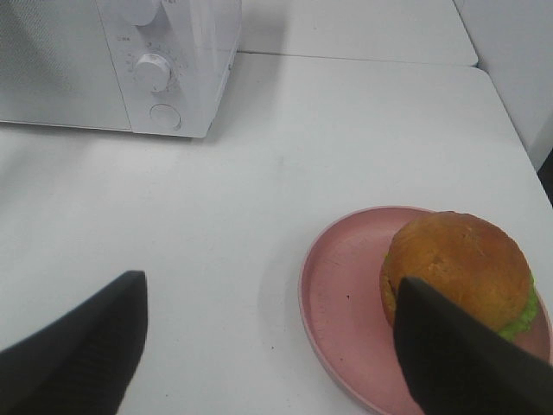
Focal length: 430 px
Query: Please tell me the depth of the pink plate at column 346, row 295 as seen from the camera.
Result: Around 15.5 inches
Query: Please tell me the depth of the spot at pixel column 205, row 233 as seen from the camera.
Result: Around 17.6 inches
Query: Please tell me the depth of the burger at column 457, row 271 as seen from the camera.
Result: Around 11.8 inches
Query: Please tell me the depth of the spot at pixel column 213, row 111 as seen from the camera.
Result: Around 21.2 inches
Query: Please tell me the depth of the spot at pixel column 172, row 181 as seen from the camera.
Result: Around 19.6 inches
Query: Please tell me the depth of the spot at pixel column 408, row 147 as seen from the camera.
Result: Around 21.4 inches
